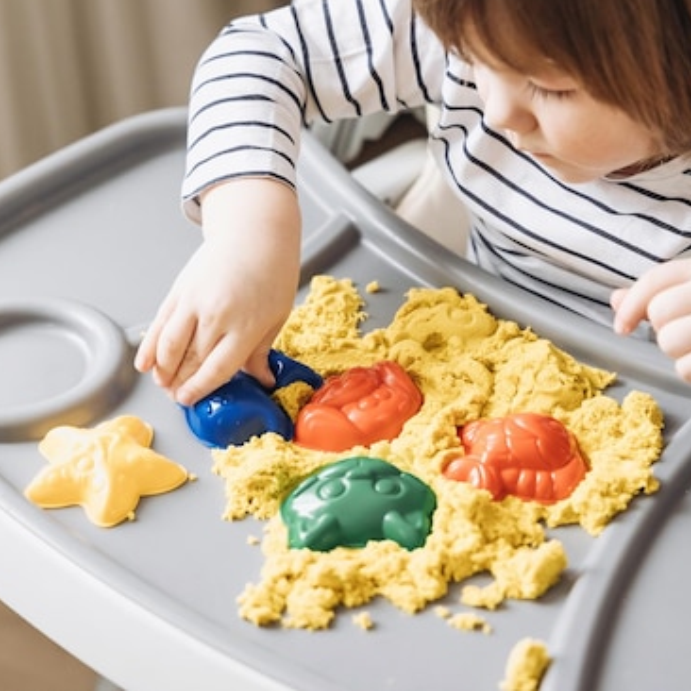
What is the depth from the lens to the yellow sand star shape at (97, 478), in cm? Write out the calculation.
Edges: (32, 478), (191, 478)
True size across the view ≈ 7.0 cm
Size in the image = 191 − 32 = 159 px
Focal length ≈ 1490 px
Depth = focal length × true size ÷ size in the image = 1490 × 7.0 ÷ 159 = 65.6 cm
